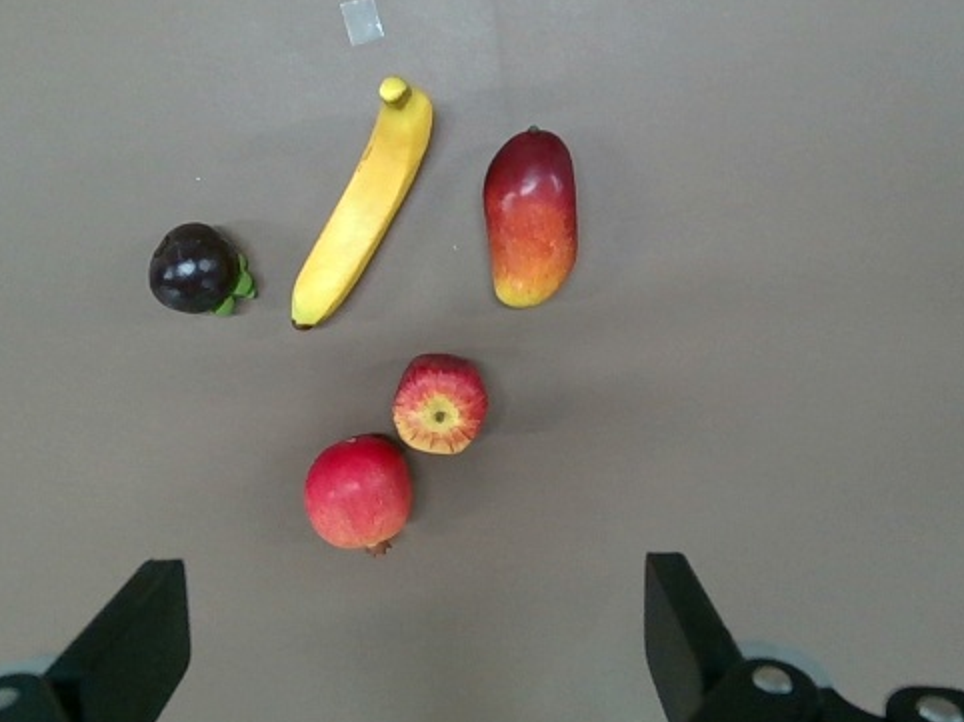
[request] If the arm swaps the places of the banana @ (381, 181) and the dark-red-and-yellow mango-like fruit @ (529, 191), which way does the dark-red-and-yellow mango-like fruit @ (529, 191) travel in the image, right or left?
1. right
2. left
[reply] 2
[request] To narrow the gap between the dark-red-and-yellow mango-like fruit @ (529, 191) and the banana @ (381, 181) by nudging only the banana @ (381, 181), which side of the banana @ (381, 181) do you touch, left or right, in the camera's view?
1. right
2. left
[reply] 2
